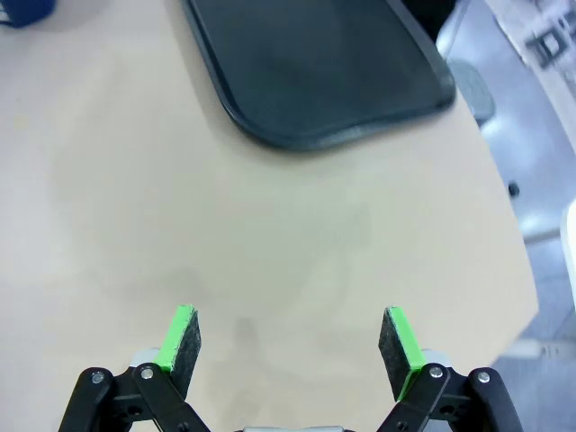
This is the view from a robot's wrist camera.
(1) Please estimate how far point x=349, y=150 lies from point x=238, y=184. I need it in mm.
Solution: 100 mm
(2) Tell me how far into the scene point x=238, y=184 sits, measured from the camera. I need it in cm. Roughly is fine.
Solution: 23 cm
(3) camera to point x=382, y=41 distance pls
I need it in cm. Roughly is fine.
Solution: 31 cm
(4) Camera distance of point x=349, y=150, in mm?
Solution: 268 mm
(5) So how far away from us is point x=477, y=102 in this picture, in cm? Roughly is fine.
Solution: 101 cm
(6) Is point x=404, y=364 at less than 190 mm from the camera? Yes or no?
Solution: Yes
